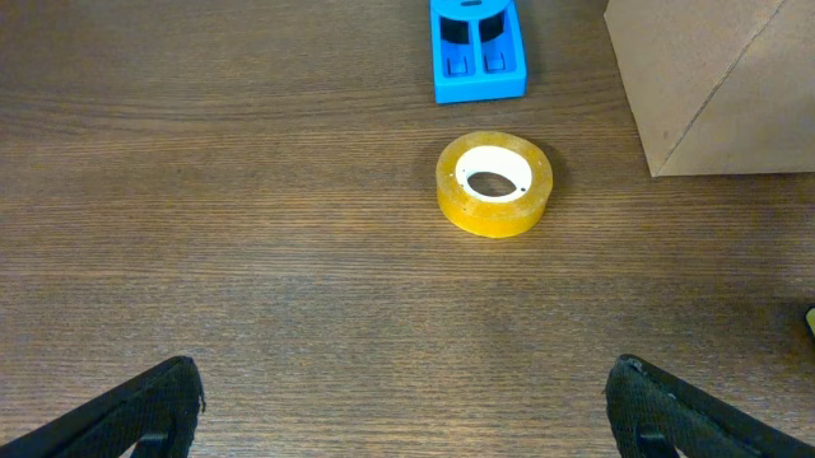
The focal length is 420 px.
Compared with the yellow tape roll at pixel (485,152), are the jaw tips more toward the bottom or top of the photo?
bottom
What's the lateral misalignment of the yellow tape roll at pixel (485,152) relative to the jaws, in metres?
0.040 metres to the right
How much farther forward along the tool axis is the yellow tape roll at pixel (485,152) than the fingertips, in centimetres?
~13.8 centimetres
